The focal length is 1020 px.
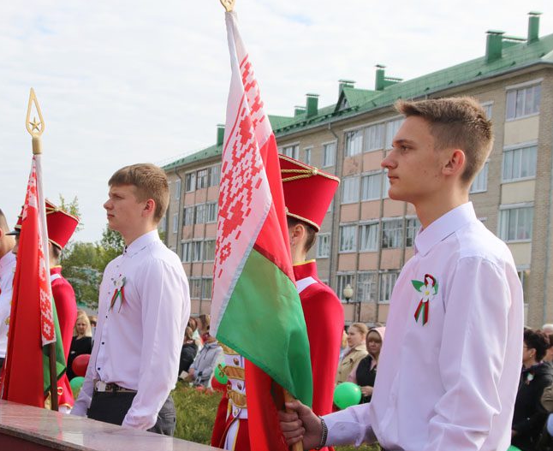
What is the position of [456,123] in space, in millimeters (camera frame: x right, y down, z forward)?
(629, -356, 3575)

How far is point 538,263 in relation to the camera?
41.4 m

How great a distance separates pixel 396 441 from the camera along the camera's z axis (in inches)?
132

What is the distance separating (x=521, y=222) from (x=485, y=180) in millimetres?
3345

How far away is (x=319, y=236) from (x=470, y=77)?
631 inches

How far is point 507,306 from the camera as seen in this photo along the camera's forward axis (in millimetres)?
3250

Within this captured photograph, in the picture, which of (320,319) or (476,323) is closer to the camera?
(476,323)

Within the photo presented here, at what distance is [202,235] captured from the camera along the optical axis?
76.0 meters

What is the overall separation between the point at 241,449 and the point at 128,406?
893 mm

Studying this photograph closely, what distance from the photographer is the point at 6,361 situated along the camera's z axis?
621 centimetres

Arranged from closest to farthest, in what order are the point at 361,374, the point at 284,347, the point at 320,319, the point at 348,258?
1. the point at 284,347
2. the point at 320,319
3. the point at 361,374
4. the point at 348,258

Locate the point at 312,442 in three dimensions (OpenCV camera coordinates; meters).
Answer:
(0.14, 0.81, 3.84)

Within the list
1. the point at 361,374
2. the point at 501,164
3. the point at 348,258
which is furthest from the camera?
the point at 348,258

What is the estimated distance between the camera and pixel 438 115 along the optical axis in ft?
11.8

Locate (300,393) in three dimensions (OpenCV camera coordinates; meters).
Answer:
(0.09, 0.63, 3.86)

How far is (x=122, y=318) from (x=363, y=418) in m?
2.10

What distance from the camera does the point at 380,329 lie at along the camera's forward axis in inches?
497

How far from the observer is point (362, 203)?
55567 millimetres

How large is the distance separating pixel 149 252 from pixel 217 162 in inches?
2657

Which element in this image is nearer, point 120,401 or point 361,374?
point 120,401

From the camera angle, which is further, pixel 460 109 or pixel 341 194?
pixel 341 194

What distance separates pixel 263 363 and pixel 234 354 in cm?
113

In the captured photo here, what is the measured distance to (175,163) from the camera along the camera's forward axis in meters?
78.9
